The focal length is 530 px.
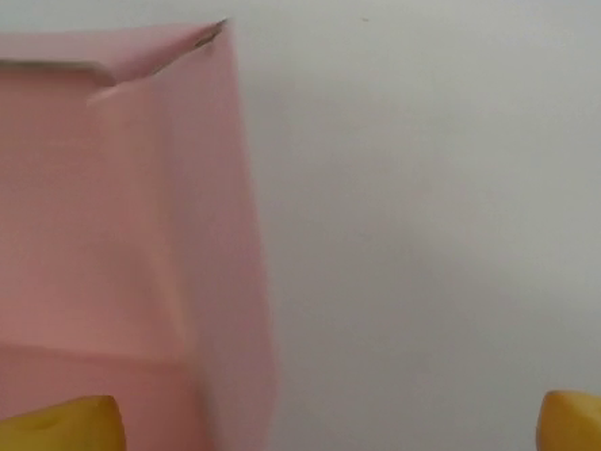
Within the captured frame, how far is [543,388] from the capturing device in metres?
0.202

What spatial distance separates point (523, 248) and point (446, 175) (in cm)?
4.8

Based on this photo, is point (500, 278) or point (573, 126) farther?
point (573, 126)

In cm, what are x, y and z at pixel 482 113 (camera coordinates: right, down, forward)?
(9.1, -5.6, 26.0)

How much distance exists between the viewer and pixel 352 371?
20.8 centimetres

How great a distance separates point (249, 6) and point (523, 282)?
0.682 ft

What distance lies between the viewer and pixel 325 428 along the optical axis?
19.9cm

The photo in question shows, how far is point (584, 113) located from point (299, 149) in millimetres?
145

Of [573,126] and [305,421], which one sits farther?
[573,126]

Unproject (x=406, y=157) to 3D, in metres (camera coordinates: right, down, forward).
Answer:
(0.051, -0.032, 0.250)

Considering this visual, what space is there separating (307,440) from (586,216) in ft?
0.515

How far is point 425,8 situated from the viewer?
0.961ft

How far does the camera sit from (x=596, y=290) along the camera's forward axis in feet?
0.714

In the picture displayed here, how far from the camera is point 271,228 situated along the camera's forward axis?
23.7cm

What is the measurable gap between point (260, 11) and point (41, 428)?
263mm

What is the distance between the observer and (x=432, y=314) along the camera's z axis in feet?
0.710

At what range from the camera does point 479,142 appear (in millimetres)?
252

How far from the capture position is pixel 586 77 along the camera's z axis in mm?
268

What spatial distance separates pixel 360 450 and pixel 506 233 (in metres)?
0.112

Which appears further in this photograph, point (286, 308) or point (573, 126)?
point (573, 126)

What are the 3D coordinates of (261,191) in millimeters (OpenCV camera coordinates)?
(-18, -16, 245)
